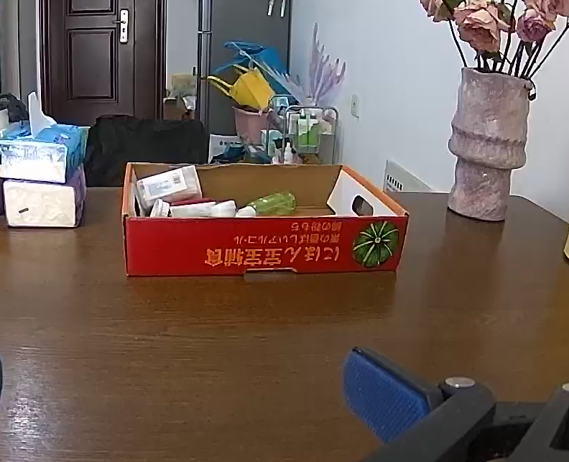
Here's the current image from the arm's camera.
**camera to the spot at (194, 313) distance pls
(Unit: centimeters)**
The depth is 51.3 centimeters.

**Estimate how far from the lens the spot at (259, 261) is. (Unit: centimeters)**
Close to 59.6 centimeters.

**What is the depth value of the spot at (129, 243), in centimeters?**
About 55.0 centimeters.

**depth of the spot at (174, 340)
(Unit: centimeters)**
Maybe 46.7 centimeters.

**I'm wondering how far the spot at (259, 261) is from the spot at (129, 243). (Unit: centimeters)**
It's about 14.4 centimeters.

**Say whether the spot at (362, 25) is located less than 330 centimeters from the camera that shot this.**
Yep.

